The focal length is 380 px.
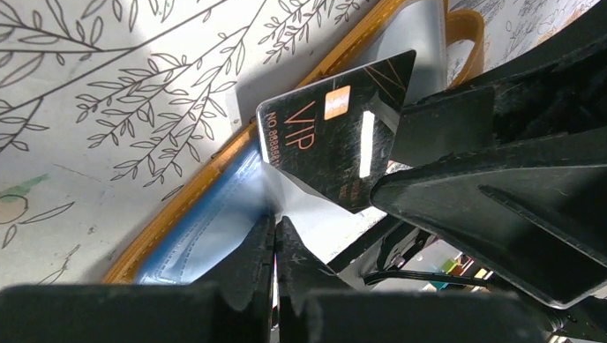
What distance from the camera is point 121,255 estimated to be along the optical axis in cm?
11.4

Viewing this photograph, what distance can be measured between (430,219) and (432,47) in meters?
0.070

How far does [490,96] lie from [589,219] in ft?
0.175

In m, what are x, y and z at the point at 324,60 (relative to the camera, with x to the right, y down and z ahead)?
(0.006, -0.036, 0.124)

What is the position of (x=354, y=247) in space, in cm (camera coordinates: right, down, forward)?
(3.7, 5.6, 28.3)

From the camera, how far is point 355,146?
14.2 cm

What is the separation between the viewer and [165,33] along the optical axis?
81mm

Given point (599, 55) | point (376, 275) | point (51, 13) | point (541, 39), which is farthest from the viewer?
point (376, 275)

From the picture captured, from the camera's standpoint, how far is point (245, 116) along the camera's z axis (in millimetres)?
115

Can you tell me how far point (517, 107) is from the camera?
0.152 metres

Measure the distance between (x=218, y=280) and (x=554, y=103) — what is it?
143 millimetres

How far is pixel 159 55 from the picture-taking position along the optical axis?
3.26 inches

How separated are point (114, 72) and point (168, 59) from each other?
0.041ft

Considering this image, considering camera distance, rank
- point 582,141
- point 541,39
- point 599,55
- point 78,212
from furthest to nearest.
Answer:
point 541,39, point 599,55, point 582,141, point 78,212

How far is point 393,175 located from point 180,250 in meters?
0.076

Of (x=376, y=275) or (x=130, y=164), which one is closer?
(x=130, y=164)

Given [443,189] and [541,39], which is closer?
[443,189]

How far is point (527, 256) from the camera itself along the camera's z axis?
142 millimetres

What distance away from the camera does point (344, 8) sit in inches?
4.55

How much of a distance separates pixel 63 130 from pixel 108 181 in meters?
0.020

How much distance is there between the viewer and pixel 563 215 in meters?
0.129

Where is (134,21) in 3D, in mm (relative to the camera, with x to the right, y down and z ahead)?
(-34, -30, 74)

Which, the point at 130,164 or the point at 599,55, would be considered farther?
the point at 599,55
